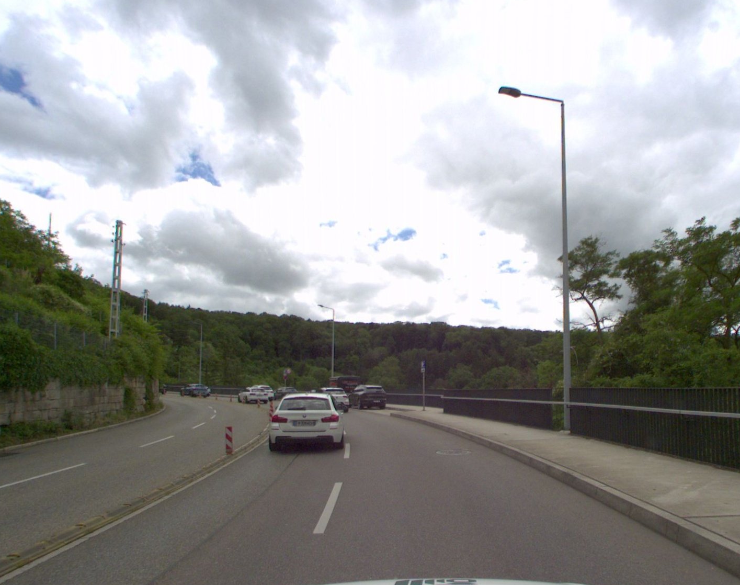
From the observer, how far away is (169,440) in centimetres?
1616

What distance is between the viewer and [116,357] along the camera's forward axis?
23.9 m

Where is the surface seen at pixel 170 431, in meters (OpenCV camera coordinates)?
(-7.29, 5.14, 19.17)

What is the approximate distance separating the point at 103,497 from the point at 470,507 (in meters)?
5.54

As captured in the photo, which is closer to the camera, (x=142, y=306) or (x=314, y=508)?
(x=314, y=508)

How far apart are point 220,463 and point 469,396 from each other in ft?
48.9

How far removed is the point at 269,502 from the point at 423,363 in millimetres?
24415

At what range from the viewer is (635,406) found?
391 inches

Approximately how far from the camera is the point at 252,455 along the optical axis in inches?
470

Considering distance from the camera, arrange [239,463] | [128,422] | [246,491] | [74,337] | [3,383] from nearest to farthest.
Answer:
[246,491] → [239,463] → [3,383] → [74,337] → [128,422]

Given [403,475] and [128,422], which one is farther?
[128,422]

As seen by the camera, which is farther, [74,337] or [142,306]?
[142,306]

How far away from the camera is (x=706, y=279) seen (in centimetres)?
1726

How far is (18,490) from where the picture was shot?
28.8 feet

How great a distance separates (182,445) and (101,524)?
29.9 feet

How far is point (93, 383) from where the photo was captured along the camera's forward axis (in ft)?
66.8

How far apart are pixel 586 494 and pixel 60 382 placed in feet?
57.9

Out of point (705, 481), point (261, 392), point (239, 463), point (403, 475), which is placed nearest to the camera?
point (705, 481)

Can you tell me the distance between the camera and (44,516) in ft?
21.9

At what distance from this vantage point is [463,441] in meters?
13.6

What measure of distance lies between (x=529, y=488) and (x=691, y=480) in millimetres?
2249

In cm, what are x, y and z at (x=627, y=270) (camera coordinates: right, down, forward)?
(1325, -117, 2520)

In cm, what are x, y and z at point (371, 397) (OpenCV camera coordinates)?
(26, 739, 3572)
